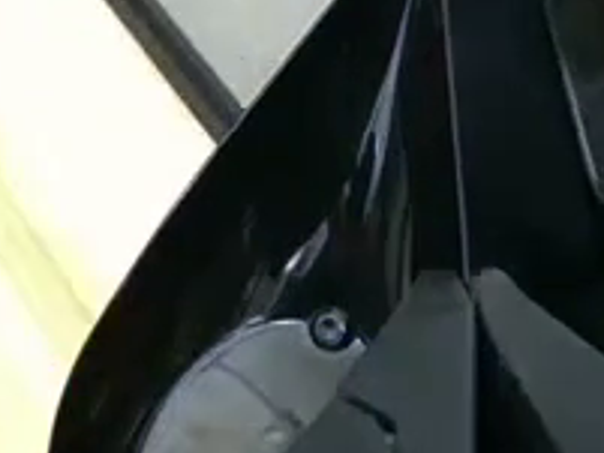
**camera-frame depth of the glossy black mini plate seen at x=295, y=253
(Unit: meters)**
0.125 m

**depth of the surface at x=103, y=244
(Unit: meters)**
0.362 m

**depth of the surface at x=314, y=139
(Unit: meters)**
0.123 m

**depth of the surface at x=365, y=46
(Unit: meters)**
0.119 m

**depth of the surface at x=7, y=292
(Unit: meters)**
0.344 m

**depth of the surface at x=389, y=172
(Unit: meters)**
0.119 m

